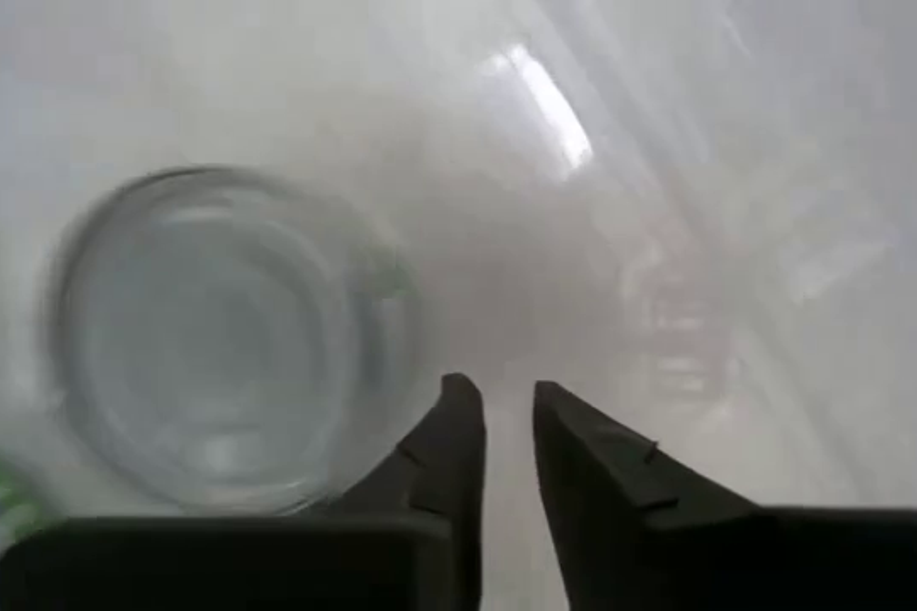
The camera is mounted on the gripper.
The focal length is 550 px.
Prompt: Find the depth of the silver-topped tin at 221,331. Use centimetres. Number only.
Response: 16.1

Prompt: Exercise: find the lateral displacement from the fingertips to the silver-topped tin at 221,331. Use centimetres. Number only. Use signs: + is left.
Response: 8.1

